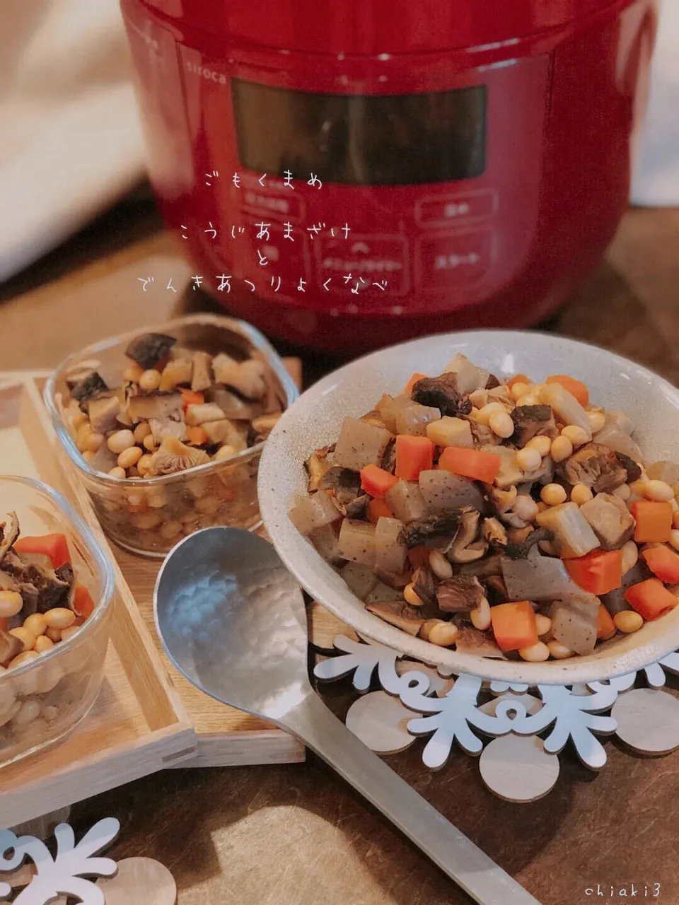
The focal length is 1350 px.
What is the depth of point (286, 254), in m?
0.49
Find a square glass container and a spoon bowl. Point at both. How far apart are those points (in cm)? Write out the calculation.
Square glass container: pixel (189, 488), depth ≈ 47.7 cm
Spoon bowl: pixel (233, 620), depth ≈ 44.6 cm
Gap in the image plane ≈ 4.7 cm
Depth gap = 47.7 − 44.6 = 3.1 cm
Distance = √(gap in the image plane² + depth gap²) = √(4.7² + 3.1²) = 5.6 cm
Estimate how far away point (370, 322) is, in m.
0.51
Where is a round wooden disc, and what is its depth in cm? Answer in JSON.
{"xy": [518, 768], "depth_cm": 41.4}
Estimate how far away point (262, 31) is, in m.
0.44
